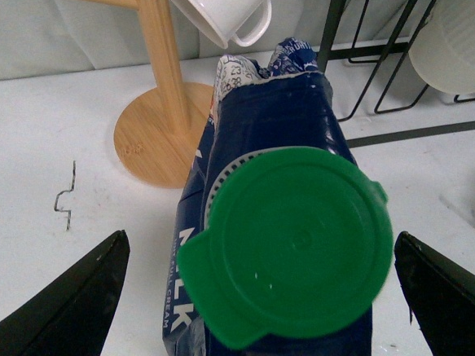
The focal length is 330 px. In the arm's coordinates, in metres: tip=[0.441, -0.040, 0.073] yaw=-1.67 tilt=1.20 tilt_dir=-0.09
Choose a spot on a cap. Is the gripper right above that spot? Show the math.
Cap: pixel (291, 246)
Going straight down, the gripper lands at: (240, 337)
Error right in the picture ≈ 0.002 m
Error up in the picture ≈ -0.024 m, after correcting for the viewing angle (in raw pixels, the point is above the landing spot)
Picture right, in the arm's axes = (cos(yaw), sin(yaw)) = (cos(-1.67), sin(-1.67)) = (-0.099, -0.995)
Picture up, in the arm's axes = (-sin(yaw), cos(yaw)) = (0.995, -0.099)
Move = error right · picture right + error up · picture up = 0.002 · (-0.099, -0.995) + (-0.024) · (0.995, -0.099) = (-0.024, 0.000) m
Target = tip + move = (0.441, -0.040) + (-0.024, 0.000) = (0.417, -0.040) m
Length of the move = √((-0.024)² + 0.000²) = 0.024 m
Lined up (within 0.02 m)? 0.024 ≥ 0.02, so no
